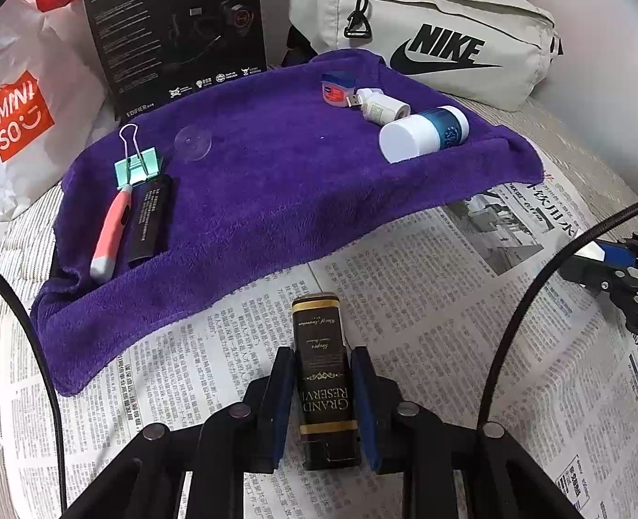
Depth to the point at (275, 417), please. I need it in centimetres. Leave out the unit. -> 7.3
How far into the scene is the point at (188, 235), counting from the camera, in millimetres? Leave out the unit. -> 164
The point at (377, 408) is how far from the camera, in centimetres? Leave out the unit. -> 7.5
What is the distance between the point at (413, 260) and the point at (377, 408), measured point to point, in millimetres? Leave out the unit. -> 98
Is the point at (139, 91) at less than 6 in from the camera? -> no
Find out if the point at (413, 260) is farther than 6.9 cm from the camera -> yes
